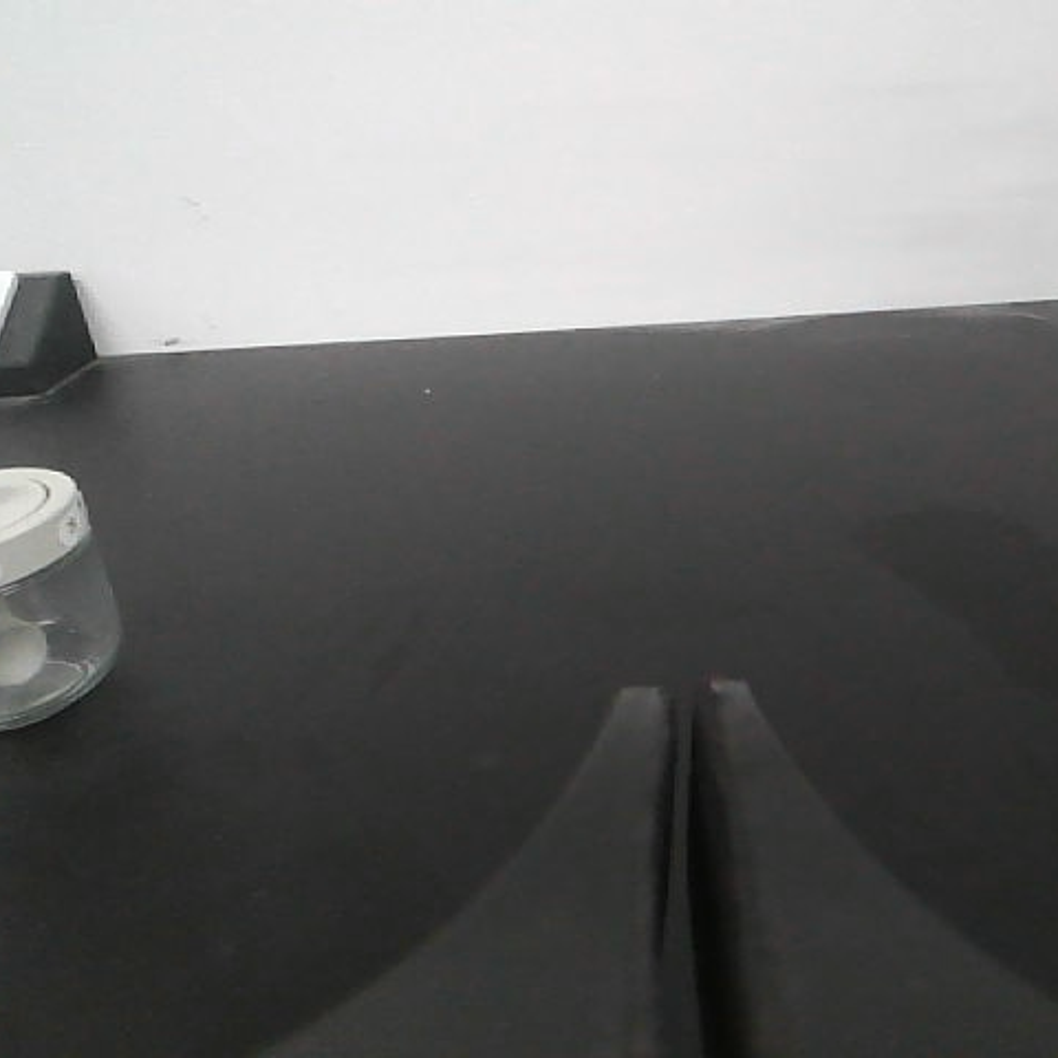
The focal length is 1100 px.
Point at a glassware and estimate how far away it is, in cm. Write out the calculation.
Position in the image: (31, 598)
Opposite edges: (48, 470), (48, 717)
Apparent size = 717 − 470 = 247 px
Physical size ≈ 9.4 cm
Distance = focal length × physical size / apparent size = 1100 × 9.4 / 247 = 41.9 cm
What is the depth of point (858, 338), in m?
0.730
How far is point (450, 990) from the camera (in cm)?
6.5
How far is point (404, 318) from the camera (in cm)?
85.0
